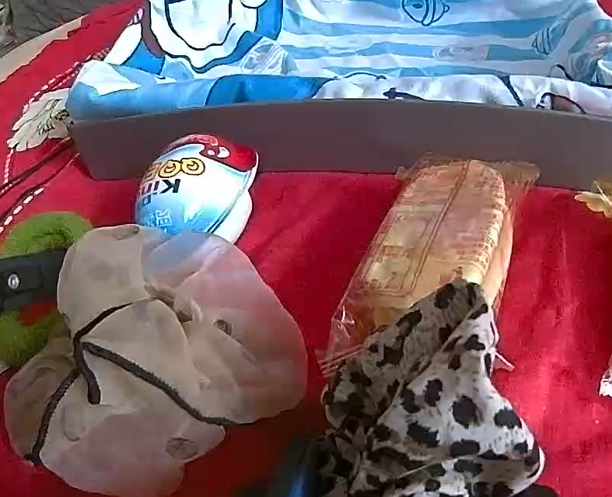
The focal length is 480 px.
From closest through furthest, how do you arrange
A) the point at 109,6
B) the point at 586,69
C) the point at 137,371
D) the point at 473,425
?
the point at 473,425, the point at 137,371, the point at 586,69, the point at 109,6

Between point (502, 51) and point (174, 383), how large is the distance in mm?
294

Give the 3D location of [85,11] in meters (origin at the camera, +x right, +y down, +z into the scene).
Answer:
(-0.373, -0.391, 0.650)

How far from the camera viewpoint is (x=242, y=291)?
0.467 feet

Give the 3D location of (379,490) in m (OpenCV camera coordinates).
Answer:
(0.013, 0.047, 0.084)

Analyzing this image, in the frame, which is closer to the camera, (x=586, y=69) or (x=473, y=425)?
(x=473, y=425)

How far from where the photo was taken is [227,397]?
0.368 ft

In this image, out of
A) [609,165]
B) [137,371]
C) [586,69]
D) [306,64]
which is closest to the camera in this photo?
[137,371]

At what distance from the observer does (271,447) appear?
0.405 feet

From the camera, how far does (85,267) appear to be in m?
0.136

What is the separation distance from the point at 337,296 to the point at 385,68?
0.185 metres

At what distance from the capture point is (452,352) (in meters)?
0.083

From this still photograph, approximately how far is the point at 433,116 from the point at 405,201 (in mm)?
49

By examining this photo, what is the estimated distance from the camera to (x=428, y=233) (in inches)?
5.63

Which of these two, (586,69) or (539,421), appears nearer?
(539,421)

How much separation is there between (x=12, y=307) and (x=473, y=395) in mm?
163

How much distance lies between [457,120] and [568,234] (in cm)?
6.4

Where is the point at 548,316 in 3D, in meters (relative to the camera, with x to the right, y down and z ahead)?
(0.074, 0.020, 0.132)

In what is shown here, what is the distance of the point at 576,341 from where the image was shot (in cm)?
12.4

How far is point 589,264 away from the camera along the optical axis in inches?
5.77

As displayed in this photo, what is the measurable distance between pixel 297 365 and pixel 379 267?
0.037m

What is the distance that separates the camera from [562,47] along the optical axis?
9.73 inches

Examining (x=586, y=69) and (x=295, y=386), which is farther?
(x=586, y=69)
